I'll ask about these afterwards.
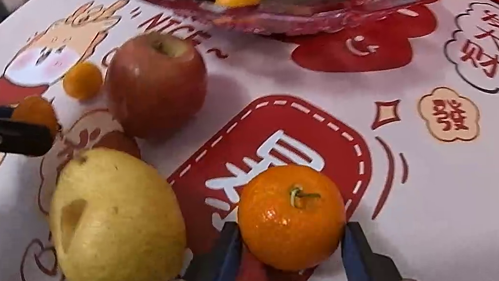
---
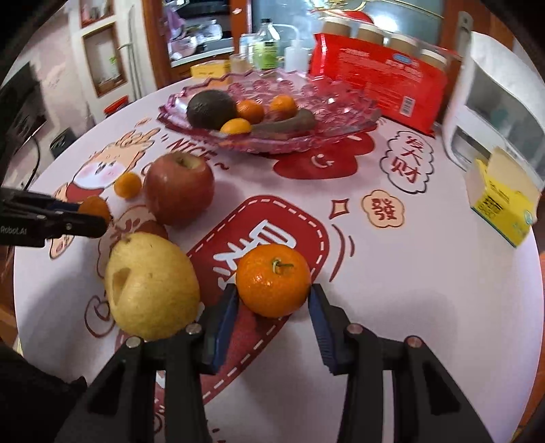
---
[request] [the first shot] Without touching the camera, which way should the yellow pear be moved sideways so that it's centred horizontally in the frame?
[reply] right
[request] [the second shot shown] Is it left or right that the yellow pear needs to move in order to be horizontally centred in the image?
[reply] right
